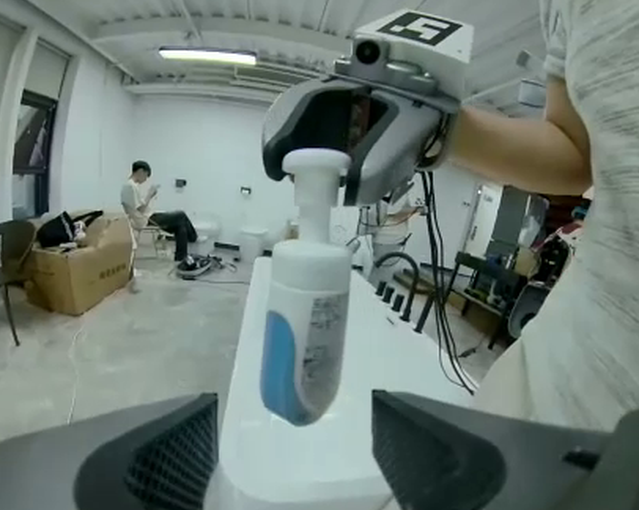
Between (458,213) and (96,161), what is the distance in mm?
6172

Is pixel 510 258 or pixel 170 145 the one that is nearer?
pixel 510 258

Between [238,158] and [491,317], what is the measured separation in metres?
4.196

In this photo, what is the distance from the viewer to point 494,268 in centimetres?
245.4

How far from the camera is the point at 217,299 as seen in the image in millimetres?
2075

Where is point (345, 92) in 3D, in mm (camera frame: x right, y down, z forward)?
(21, -121, 162)

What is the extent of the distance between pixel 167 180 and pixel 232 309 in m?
2.837

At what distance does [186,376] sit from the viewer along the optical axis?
1085 millimetres

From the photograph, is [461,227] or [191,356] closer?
[191,356]

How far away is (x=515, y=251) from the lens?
258.3cm

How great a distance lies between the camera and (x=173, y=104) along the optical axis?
10.350ft

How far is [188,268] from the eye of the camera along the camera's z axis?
242.0cm

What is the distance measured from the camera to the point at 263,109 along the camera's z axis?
3.474m

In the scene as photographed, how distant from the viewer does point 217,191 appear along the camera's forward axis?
3.642 metres

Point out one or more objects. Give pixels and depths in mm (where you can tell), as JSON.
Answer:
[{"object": "cardboard box", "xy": [81, 266], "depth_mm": 1213}, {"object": "white bathtub", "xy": [262, 495]}, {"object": "seated person", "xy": [142, 199], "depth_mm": 2290}, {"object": "bottle", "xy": [302, 326]}]

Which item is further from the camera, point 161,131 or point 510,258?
point 161,131

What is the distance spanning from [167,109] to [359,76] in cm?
447.7

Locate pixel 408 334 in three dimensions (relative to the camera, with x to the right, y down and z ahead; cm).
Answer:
(36.6, 31.7, 91.3)
